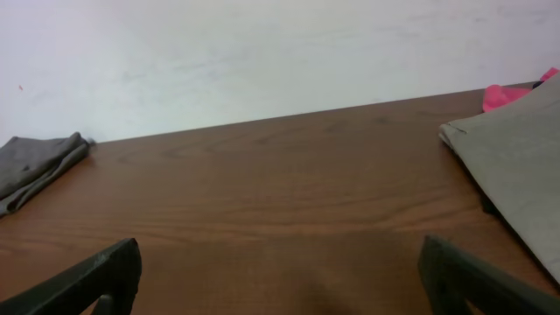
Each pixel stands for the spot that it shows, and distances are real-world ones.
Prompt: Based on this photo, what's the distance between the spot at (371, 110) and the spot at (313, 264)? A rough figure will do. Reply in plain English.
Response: About 37 centimeters apart.

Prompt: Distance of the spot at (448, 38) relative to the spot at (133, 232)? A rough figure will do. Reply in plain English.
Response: Straight line: 61 centimeters.

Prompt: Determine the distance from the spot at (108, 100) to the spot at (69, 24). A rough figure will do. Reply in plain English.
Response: They're about 16 centimeters apart.

